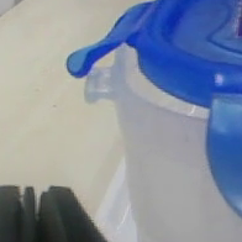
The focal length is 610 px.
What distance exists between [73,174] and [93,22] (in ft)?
0.940

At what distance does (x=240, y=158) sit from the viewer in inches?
5.04

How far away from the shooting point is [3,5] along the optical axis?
70.7 cm

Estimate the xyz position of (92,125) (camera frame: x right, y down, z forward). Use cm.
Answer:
(-2.2, 0.3, 45.2)

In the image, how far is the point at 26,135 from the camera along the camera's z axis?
44.6cm

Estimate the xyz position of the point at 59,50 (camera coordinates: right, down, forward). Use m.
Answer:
(-0.059, -0.069, 0.585)

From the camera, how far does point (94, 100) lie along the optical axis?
423mm

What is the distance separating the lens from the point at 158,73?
147 millimetres

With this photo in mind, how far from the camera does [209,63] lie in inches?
5.32

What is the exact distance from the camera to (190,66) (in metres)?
0.137

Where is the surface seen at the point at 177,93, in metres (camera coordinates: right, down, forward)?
(0.013, -0.006, 0.143)

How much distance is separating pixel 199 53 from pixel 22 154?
0.295 meters

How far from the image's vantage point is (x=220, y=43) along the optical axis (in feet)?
0.482

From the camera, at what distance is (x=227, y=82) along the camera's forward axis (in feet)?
0.429
